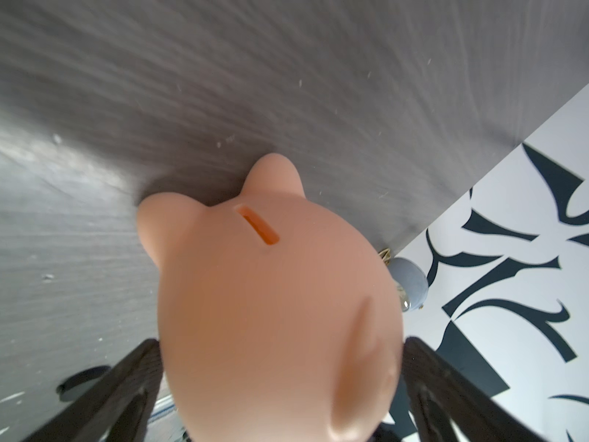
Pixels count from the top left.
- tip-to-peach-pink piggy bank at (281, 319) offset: 0.1 centimeters right, 2.7 centimeters up and 0.9 centimeters back
